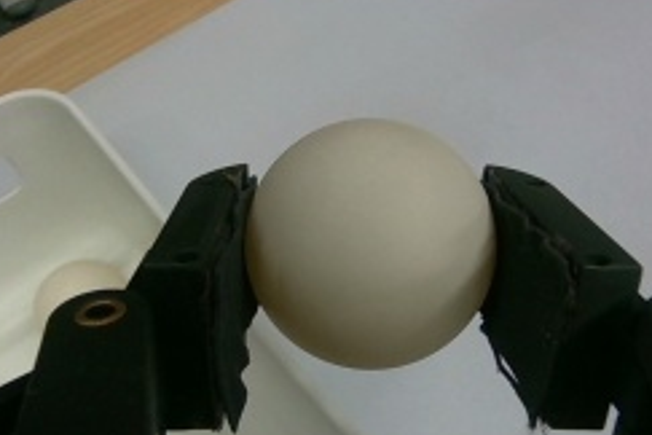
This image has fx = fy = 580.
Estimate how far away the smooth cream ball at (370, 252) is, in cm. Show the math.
True size ≈ 3.9 cm
Edge pixels: (370, 119), (370, 366)
Apparent size = 366 - 119 = 247 px
Depth = focal length * true size / apparent size = 580 * 3.9 / 247 = 9.2 cm
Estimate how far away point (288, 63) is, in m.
0.346
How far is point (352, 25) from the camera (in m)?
0.364
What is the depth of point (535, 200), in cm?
9.1
